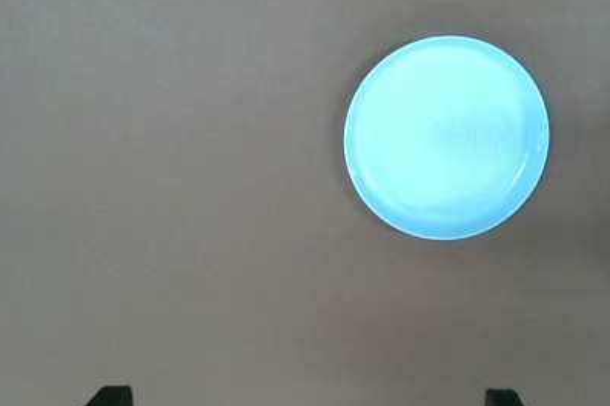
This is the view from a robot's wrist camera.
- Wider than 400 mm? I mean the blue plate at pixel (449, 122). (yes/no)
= No
